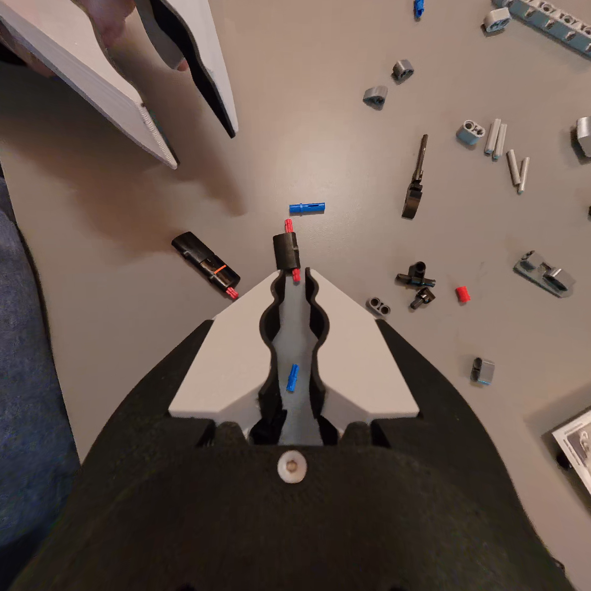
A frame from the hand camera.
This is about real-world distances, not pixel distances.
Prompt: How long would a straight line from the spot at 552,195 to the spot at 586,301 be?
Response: 2.9 inches

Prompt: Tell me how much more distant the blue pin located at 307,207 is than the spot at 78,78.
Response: 2.8 inches

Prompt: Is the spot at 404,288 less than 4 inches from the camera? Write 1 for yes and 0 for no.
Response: 0

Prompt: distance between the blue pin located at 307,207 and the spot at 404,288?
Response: 3.3 inches

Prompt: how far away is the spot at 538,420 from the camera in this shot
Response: 6.1 inches

